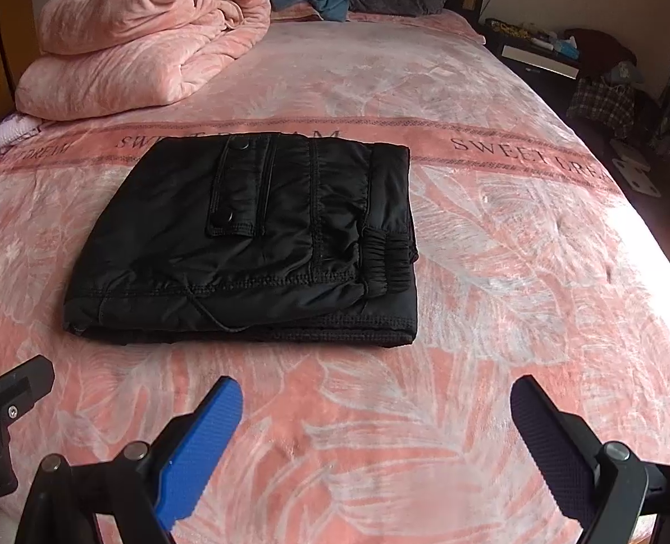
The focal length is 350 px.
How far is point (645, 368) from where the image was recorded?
252 mm

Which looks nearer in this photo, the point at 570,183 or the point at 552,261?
the point at 552,261

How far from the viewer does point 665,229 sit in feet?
3.595

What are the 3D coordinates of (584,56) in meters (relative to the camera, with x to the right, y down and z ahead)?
(1.227, -1.150, 1.164)

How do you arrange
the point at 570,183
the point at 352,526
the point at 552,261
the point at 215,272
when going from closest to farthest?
the point at 352,526 < the point at 215,272 < the point at 552,261 < the point at 570,183

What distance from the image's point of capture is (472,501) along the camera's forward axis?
19.8 cm

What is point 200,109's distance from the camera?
0.591m

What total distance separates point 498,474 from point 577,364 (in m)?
0.141

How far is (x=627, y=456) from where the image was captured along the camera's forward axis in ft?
0.168

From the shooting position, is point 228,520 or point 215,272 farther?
point 215,272

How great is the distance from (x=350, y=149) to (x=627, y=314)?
1.222ft

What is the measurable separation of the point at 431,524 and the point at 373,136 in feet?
1.633

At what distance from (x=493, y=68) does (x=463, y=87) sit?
0.319 metres

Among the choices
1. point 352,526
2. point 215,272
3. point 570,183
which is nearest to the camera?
point 352,526

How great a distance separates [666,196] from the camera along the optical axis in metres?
1.276

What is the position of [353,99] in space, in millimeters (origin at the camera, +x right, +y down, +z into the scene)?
(27, -321, 587)

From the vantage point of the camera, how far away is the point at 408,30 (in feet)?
3.435

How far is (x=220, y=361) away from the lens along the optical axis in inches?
11.03

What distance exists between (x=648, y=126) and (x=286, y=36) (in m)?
2.279

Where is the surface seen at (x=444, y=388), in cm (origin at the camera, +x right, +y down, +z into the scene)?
(8.9, 9.6, 26.2)

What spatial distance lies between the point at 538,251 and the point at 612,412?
20.9cm

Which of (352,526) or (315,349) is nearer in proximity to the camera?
(352,526)

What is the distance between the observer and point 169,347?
0.288m
